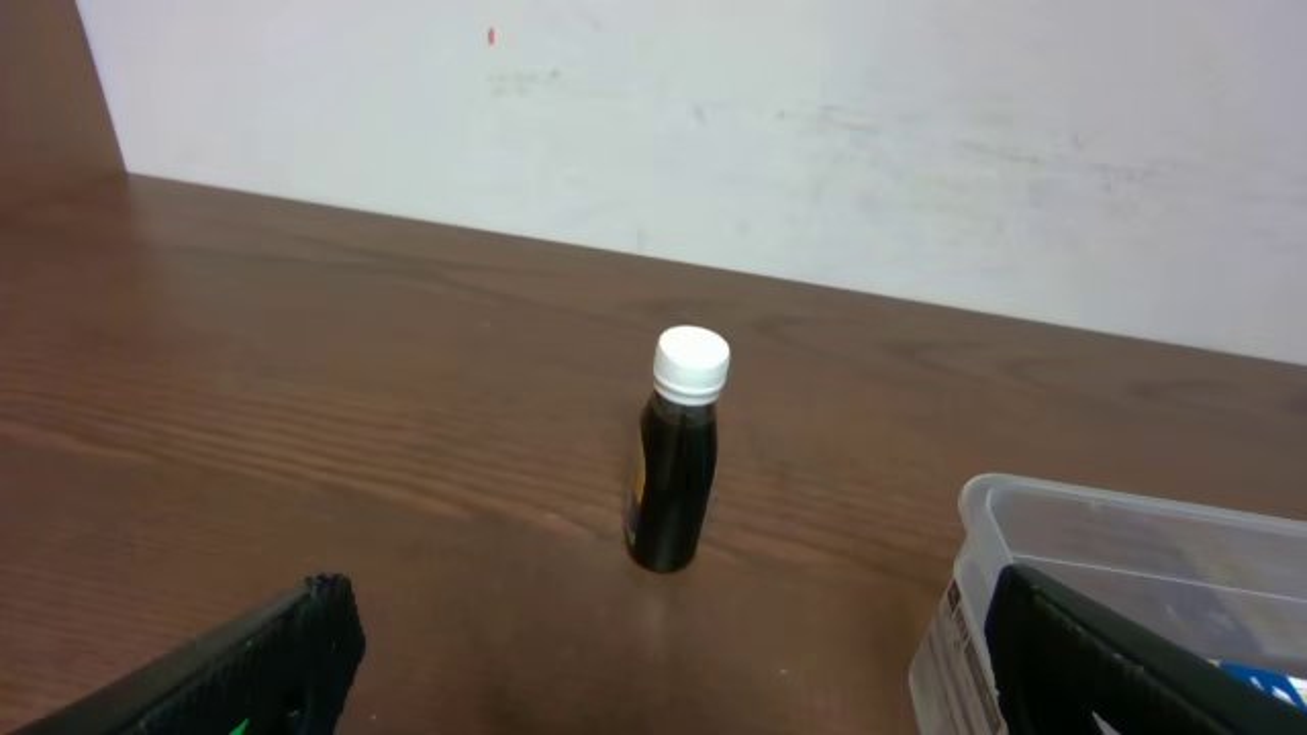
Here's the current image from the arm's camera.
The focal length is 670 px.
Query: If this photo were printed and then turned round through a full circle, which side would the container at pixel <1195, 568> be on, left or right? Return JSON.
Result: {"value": "right"}
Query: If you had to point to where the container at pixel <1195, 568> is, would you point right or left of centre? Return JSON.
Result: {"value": "right"}
